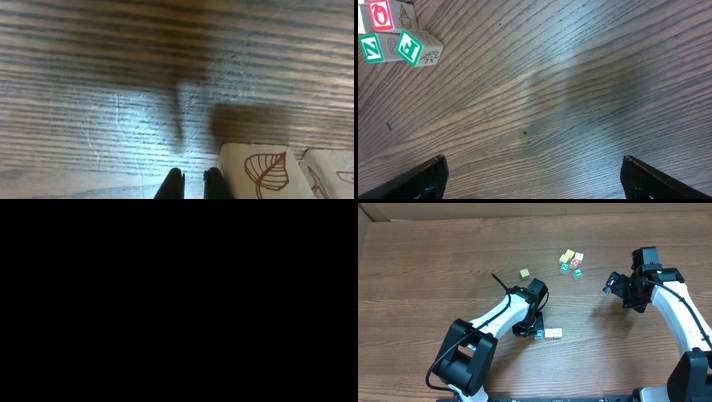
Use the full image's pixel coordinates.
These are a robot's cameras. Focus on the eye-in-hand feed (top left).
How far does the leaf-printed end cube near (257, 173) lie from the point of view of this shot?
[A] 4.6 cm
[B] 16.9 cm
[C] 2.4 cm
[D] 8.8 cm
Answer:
[D]
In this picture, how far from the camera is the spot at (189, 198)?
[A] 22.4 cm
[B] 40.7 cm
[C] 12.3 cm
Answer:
[C]
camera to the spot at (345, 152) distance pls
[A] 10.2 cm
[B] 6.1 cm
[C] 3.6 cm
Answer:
[A]
